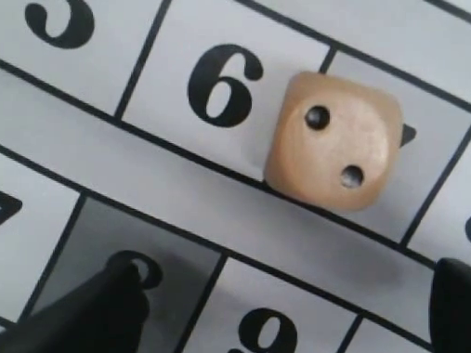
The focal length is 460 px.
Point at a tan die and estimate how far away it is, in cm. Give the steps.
Pixel: (334, 147)
Opposite edges: (318, 205), (353, 82)
Size in pixels = sqrt((353 - 318)**2 + (205 - 82)**2) = 128 px
Physical size ~ 3.0 cm
Depth = focal length * physical size / size in pixels = 460 * 3.0 / 128 = 10.8 cm
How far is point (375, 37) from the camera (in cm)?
12.7
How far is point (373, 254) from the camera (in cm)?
13.8
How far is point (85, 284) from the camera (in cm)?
10.2
